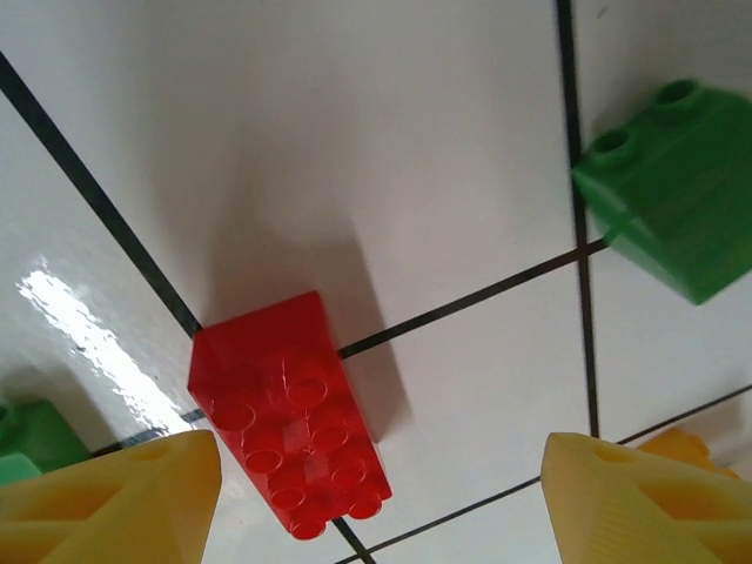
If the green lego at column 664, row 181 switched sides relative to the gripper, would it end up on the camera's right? no
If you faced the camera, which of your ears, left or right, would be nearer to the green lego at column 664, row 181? left
